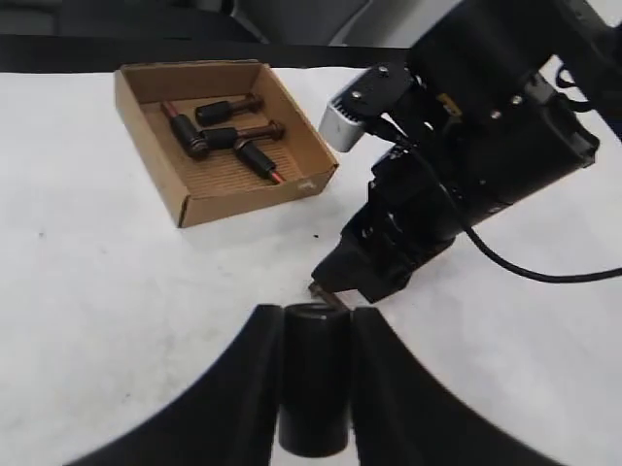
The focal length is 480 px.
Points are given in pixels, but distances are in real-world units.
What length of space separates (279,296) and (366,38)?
811 mm

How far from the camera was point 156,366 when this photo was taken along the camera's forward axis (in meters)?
0.306

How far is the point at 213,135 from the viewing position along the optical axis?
1.450ft

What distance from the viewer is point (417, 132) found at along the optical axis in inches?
10.65

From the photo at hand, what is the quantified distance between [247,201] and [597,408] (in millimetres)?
349

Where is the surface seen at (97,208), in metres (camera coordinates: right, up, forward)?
(-0.162, 0.003, 0.366)

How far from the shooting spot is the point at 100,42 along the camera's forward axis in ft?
1.628

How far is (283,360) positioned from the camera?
0.360 feet

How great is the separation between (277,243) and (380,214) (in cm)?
13.8

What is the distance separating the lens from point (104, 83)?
455mm

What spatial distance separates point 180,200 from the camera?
36.2 centimetres

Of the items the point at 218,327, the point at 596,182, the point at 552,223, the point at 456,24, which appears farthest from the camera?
the point at 596,182

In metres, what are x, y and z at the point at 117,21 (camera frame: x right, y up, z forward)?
(-0.407, 0.399, 1.013)

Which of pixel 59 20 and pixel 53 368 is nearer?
pixel 53 368

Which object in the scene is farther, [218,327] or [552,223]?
[552,223]

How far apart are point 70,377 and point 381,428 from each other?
0.263 metres

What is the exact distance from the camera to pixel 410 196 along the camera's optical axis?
11.14 inches

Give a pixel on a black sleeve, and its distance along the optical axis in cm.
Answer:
[313,382], 10.7 cm

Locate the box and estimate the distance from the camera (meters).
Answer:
[254,199], 0.404 meters
